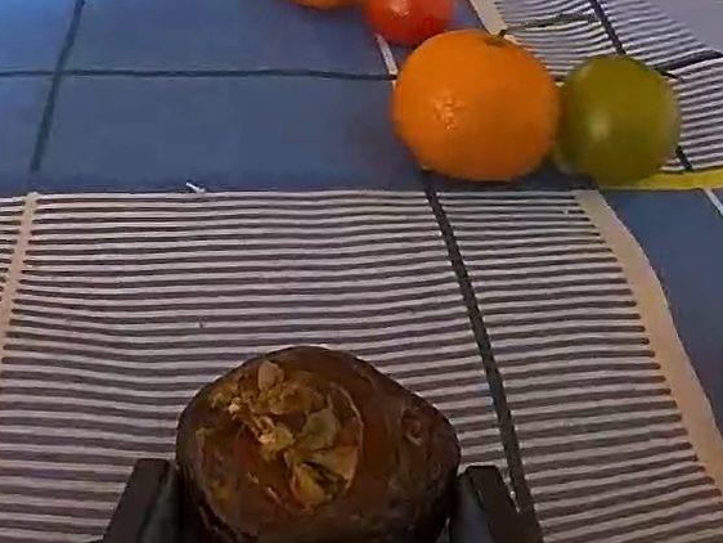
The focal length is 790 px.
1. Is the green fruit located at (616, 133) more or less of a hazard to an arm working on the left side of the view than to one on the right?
less
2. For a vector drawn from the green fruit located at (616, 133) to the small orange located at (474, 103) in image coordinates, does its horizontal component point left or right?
left
